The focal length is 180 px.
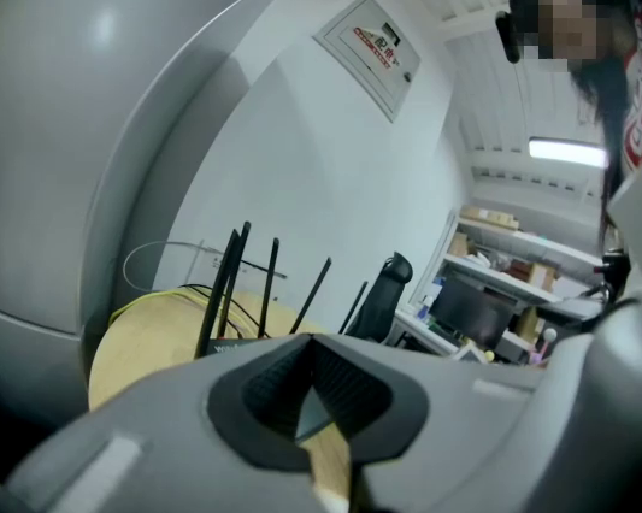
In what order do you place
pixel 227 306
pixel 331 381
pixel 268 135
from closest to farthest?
pixel 331 381, pixel 227 306, pixel 268 135

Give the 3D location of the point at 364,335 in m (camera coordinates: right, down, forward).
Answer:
(0.249, 0.446, 0.989)

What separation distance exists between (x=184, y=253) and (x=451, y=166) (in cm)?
206.7

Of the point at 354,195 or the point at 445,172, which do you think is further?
the point at 445,172

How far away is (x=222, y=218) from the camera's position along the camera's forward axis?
44.7 cm

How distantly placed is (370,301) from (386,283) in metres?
0.171

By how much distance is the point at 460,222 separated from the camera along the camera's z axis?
1534 millimetres

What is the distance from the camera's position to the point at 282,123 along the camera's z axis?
0.433 metres

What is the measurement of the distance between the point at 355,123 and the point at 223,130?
442 millimetres

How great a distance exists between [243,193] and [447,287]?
1544 mm

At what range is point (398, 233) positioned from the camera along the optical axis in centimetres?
85.6

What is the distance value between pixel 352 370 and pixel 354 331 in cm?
95.3

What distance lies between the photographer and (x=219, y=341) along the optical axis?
0.770 feet

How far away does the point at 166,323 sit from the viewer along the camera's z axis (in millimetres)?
237

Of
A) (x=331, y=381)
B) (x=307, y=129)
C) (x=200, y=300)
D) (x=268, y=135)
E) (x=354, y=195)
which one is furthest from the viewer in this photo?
(x=354, y=195)

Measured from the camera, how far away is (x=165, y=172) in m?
0.431

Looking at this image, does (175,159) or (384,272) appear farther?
(384,272)

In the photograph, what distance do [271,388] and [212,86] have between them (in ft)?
2.631

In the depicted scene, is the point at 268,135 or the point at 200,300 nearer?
the point at 200,300

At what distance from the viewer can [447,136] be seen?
1.275 meters

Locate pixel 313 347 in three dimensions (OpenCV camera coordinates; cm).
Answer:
(-0.3, 5.4, 10.2)

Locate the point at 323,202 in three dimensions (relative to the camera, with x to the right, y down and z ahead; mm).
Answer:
(10, -180, 593)

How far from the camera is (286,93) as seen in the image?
0.402 m
